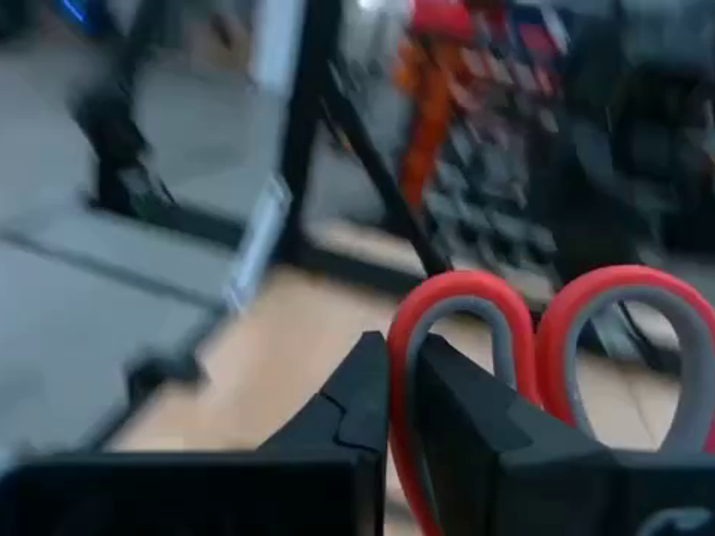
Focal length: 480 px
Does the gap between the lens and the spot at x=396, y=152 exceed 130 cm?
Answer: yes
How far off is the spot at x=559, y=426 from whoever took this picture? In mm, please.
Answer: 64 mm.
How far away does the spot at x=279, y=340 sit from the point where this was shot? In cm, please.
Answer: 47 cm, roughly.
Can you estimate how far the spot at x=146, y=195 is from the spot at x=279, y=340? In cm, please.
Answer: They're about 32 cm apart.
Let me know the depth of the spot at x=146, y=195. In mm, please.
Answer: The depth is 642 mm.
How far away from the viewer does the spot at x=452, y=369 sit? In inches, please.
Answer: 3 in, roughly.
